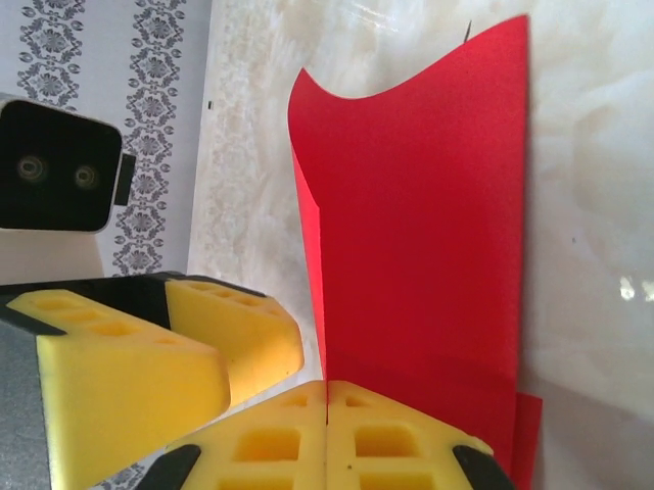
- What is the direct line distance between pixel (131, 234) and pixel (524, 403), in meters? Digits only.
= 0.608
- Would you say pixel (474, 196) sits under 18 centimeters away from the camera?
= yep
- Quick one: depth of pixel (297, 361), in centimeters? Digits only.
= 12.2
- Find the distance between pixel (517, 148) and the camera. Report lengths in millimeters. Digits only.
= 101
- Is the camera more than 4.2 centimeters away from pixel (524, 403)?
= yep
